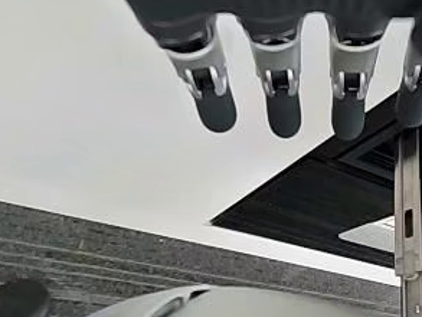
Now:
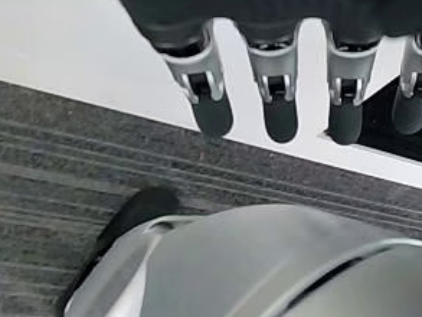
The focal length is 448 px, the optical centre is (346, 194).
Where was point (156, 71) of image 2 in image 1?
[33, 160]
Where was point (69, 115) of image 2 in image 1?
out of view
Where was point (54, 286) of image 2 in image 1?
out of view
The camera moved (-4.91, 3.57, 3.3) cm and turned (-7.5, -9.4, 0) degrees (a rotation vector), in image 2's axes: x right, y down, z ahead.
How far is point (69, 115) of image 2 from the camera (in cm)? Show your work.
In image 1: out of view, so can't triangulate
Estimated depth ≈ 54.6 cm
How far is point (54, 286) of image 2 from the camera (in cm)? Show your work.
In image 1: out of view, so can't triangulate
Estimated depth ≈ 53.8 cm
